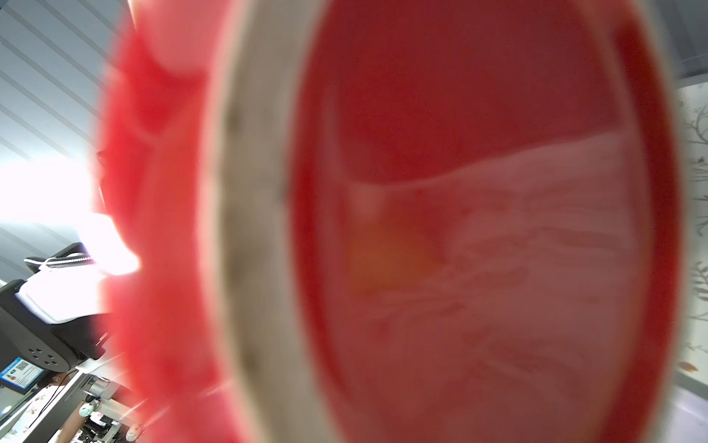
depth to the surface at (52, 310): 238 mm
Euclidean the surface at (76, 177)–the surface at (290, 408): 781 mm
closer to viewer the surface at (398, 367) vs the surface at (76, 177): The surface at (398, 367)
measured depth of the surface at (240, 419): 82 mm
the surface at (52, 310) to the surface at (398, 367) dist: 344 mm
